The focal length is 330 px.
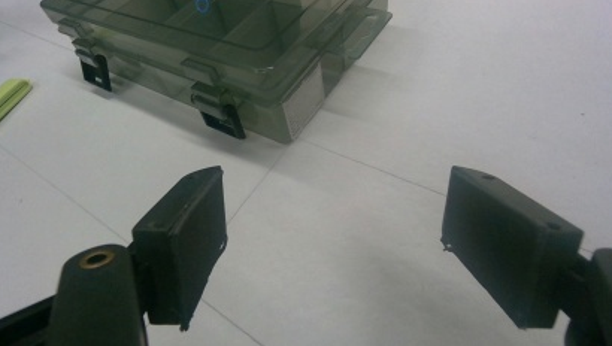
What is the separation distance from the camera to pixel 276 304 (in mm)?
133

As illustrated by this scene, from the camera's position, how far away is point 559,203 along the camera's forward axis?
13.8cm

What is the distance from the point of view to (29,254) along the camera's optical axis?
165mm

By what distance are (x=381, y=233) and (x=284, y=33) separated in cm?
10.1

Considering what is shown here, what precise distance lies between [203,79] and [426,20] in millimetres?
161

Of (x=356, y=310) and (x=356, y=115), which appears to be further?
(x=356, y=115)

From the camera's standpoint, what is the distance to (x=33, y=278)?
0.516 feet

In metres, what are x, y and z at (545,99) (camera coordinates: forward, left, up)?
(0.170, -0.126, 0.039)

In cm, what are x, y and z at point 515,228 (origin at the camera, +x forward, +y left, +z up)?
(7.0, -4.5, -1.2)

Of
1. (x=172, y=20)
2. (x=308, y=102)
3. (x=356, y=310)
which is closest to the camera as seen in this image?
(x=356, y=310)

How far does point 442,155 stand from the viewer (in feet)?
0.525

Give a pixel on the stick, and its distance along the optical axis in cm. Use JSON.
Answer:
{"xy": [8, 99], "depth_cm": 23.6}

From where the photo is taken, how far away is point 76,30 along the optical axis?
0.204m

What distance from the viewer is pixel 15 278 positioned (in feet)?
0.521

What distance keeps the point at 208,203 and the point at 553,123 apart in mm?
171

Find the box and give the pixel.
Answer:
(235, 39)

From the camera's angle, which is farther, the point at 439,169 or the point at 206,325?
the point at 439,169

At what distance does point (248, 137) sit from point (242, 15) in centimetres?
8.5

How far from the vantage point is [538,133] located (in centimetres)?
15.9
